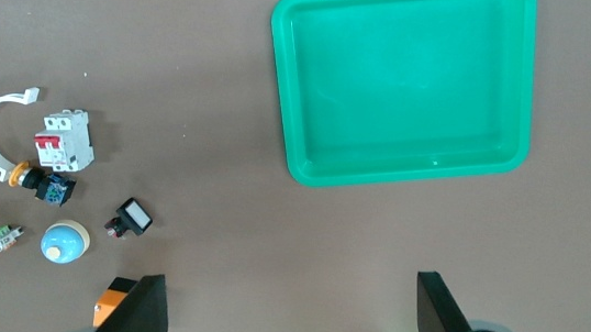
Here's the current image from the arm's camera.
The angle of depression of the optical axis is 68°.
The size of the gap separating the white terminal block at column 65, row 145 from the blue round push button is 4.4 inches.
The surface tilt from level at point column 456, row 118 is 0°.
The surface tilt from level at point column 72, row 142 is 85°.
